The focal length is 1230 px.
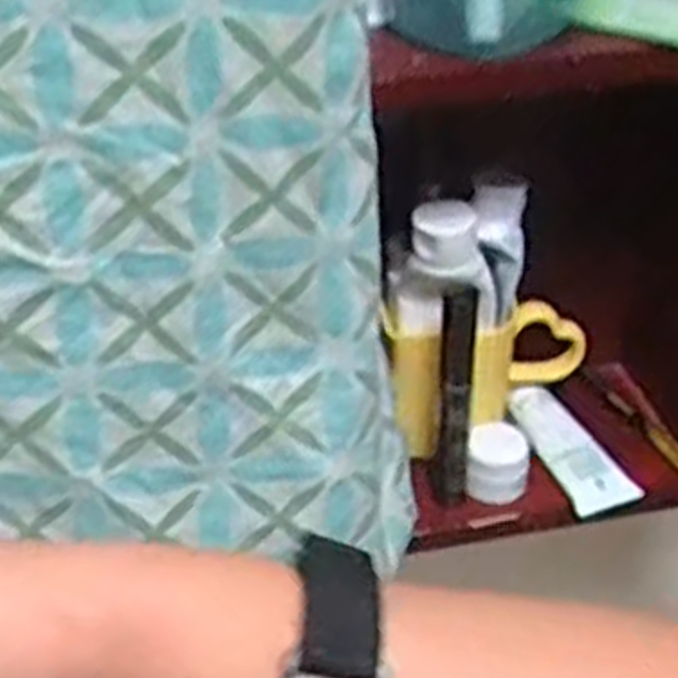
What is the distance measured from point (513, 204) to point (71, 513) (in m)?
0.284

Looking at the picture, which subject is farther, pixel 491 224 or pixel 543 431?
pixel 543 431

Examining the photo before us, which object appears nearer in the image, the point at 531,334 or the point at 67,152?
the point at 67,152

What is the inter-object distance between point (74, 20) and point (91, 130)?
39 mm

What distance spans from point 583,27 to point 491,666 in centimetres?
35.0

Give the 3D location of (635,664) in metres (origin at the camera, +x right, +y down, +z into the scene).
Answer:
(0.079, 0.087, 0.335)

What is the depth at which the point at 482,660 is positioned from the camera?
326 millimetres

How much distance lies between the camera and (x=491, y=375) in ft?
2.334

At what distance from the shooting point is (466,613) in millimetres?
334

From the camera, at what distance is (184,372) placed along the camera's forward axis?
485 millimetres

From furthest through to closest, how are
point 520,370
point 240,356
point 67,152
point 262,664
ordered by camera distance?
1. point 520,370
2. point 240,356
3. point 67,152
4. point 262,664

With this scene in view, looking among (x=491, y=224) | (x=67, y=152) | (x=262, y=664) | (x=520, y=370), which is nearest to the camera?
(x=262, y=664)

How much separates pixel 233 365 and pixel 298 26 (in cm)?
13.7

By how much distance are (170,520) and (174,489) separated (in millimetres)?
15

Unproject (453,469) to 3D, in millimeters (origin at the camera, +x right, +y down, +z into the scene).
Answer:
(62, 71, 678)

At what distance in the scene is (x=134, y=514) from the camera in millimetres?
510

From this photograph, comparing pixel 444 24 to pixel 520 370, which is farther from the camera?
pixel 520 370

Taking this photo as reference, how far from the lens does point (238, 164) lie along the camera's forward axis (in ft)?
1.481

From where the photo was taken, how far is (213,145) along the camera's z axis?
1.452 feet

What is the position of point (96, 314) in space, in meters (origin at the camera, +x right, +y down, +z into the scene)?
(-0.092, -0.009, 0.466)

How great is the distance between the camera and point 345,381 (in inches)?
20.09

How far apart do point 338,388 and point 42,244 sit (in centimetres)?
13.7

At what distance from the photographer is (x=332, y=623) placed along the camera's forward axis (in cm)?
32.3
